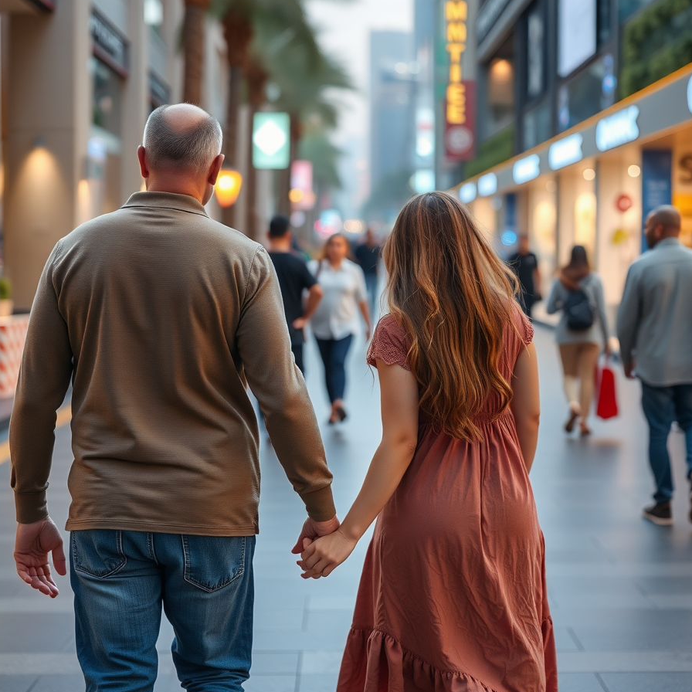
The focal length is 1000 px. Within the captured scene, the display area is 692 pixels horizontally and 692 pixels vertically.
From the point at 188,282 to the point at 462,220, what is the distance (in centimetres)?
74

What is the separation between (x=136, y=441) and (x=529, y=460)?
1.11m

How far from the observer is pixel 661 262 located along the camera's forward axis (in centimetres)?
594

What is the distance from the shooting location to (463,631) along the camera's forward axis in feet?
8.24

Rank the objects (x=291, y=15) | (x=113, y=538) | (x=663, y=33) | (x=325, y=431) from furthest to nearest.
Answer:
(x=291, y=15) → (x=663, y=33) → (x=325, y=431) → (x=113, y=538)

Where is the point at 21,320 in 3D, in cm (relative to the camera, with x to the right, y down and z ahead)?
(-374, -30, 1154)

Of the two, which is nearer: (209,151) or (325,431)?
(209,151)

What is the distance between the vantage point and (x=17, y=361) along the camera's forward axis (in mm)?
11423

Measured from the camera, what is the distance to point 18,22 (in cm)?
1721

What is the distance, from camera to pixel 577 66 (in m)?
22.1

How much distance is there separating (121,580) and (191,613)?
179 mm

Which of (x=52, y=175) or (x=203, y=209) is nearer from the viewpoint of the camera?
(x=203, y=209)

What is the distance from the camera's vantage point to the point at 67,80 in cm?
1744

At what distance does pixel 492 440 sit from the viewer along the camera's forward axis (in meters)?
2.53

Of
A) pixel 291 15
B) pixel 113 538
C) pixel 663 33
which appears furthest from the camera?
pixel 291 15

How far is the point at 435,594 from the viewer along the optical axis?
248cm

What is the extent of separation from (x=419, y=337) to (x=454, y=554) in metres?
0.55

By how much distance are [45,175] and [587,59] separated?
11.4m

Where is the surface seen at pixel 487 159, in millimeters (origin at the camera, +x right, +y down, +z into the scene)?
(5286, -6957, 37059)

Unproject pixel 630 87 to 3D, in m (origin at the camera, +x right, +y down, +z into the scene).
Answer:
(4.98, -4.52, 17.34)

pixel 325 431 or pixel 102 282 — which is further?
pixel 325 431

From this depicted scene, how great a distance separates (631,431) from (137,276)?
7.90 meters

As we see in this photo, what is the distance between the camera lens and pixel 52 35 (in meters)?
17.1
